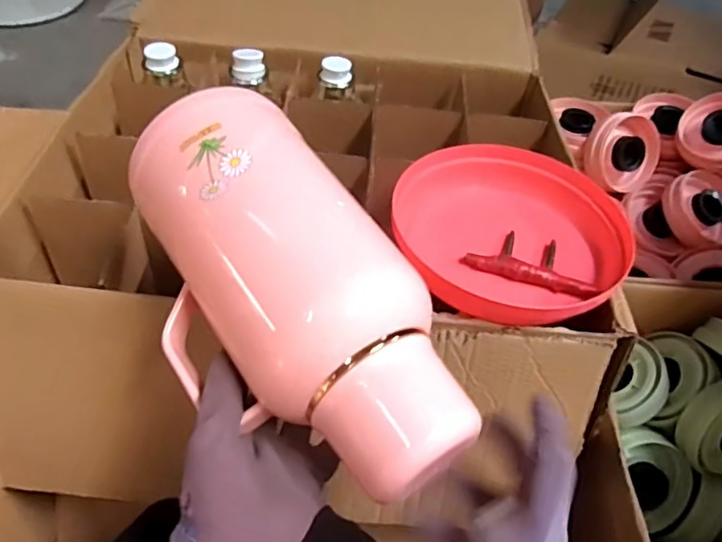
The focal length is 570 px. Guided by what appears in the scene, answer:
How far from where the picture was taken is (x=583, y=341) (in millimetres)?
511

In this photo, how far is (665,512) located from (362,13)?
863mm

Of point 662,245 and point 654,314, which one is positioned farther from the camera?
point 662,245

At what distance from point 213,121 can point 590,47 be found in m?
1.990

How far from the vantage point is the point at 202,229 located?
0.368 metres

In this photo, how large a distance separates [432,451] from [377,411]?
3.6 centimetres

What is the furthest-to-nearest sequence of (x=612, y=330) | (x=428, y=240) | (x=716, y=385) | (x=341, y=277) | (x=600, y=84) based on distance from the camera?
1. (x=600, y=84)
2. (x=716, y=385)
3. (x=428, y=240)
4. (x=612, y=330)
5. (x=341, y=277)

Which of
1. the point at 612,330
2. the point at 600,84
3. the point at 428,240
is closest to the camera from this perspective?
the point at 612,330

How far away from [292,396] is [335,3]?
2.622 ft

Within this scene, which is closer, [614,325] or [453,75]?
[614,325]

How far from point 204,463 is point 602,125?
0.886 m

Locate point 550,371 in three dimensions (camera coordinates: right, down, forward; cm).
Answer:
(17.4, 9.3, 52.5)

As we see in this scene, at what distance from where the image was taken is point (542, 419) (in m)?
0.317

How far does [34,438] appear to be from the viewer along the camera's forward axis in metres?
0.584

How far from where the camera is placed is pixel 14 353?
541 millimetres

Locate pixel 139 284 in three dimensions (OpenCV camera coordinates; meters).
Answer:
(-0.240, 0.014, 0.619)

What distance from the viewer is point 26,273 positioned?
0.641 metres

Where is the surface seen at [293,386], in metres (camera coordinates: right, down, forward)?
(-0.040, 0.067, 0.333)

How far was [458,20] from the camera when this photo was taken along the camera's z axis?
922 millimetres

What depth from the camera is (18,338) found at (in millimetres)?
534

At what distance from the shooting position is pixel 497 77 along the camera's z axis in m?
0.844

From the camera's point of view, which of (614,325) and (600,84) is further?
(600,84)

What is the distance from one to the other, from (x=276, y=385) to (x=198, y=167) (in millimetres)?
148
